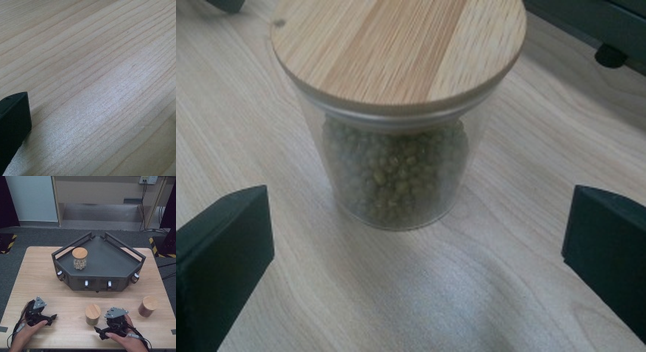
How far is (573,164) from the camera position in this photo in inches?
5.50

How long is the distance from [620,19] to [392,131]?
153 millimetres

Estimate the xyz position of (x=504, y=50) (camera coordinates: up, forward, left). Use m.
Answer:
(0.029, 0.075, -0.021)

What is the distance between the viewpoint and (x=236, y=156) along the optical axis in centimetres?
14.3

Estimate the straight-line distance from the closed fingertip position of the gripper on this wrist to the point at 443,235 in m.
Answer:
0.022

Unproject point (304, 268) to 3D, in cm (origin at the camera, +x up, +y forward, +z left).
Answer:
(-3.5, 11.6, 4.0)

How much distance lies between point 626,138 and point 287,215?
151 mm

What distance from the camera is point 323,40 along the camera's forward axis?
0.076 m

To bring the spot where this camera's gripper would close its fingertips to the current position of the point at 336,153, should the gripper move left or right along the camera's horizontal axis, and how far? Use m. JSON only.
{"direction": "left", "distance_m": 0.022}

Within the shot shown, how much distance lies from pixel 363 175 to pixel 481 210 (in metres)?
0.055

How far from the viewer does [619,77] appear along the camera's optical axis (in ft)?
0.559

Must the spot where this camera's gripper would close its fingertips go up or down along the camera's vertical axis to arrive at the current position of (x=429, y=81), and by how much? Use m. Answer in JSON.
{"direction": "up", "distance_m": 0.027}

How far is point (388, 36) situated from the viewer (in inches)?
3.05

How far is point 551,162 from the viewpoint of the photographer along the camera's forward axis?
14.0 centimetres

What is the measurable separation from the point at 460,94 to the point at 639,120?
0.127 meters

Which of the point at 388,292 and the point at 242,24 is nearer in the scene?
the point at 388,292

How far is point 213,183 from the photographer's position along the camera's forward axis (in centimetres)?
13.5

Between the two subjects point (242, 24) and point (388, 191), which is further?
point (242, 24)

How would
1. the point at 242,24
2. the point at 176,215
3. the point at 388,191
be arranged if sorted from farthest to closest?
the point at 242,24, the point at 176,215, the point at 388,191

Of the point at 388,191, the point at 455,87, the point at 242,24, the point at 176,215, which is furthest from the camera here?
the point at 242,24

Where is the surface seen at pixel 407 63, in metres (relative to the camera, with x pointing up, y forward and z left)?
(0.026, 0.073, 0.001)

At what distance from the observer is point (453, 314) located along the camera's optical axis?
109mm

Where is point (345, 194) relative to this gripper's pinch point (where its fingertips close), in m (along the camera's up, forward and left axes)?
(0.000, 0.001, 0.025)

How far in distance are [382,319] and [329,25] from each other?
93mm

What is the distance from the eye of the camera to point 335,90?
0.068 meters

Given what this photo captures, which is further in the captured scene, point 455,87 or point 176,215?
point 176,215

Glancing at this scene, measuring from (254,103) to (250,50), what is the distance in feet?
0.147
